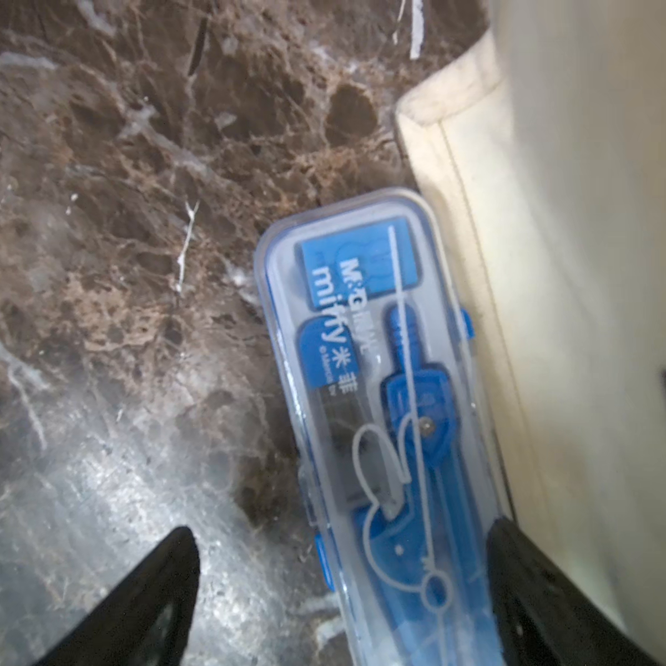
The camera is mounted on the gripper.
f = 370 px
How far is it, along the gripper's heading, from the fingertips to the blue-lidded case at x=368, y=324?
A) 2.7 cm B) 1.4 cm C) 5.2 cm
A)
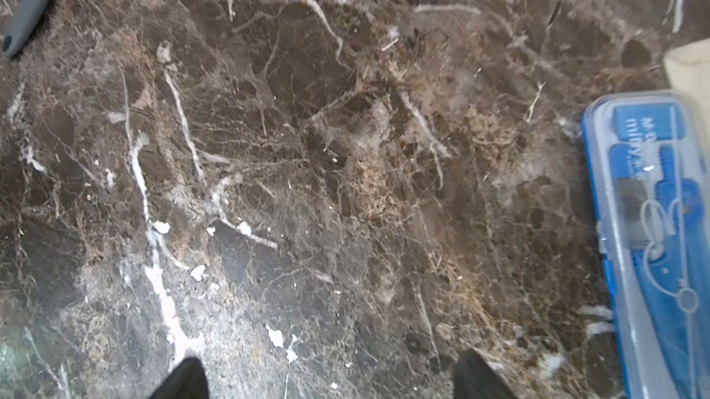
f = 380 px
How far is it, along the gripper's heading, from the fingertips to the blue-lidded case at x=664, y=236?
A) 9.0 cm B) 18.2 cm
A)
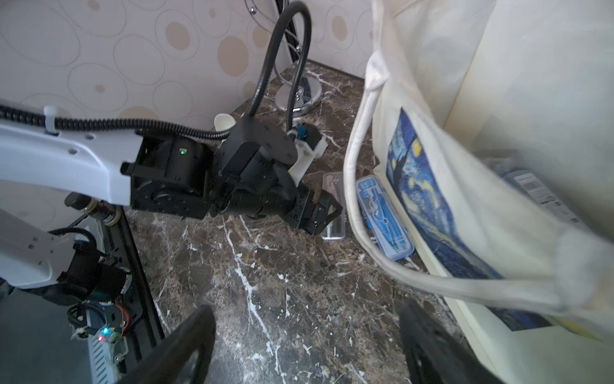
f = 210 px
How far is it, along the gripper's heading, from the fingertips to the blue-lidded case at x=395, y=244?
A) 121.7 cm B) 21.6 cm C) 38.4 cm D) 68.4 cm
B)
